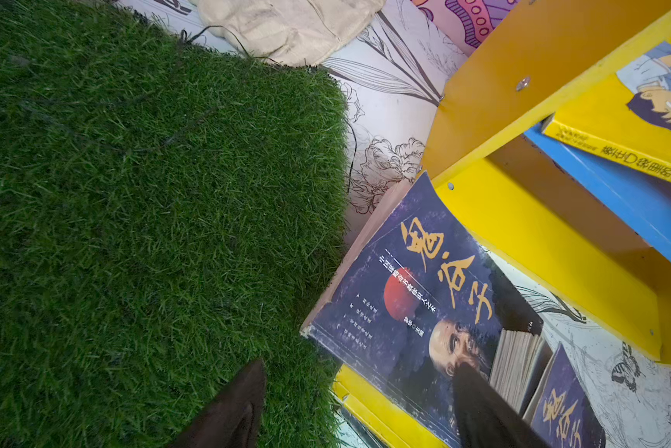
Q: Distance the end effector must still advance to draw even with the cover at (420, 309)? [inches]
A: ~4.0 inches
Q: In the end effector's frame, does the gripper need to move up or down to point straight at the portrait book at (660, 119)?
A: up
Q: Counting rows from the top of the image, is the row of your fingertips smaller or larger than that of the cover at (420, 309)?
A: larger
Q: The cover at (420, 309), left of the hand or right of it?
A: right
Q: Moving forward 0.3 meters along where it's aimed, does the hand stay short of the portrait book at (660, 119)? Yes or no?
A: no
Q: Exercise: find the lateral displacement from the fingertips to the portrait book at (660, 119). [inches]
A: right 9.2 inches
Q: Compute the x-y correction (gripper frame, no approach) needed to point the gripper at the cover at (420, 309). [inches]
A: right 2.1 inches; down 2.6 inches
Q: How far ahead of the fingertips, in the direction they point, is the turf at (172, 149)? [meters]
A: ~0.141 meters
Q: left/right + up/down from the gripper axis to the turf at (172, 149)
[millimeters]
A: left 137 millimeters; up 49 millimeters
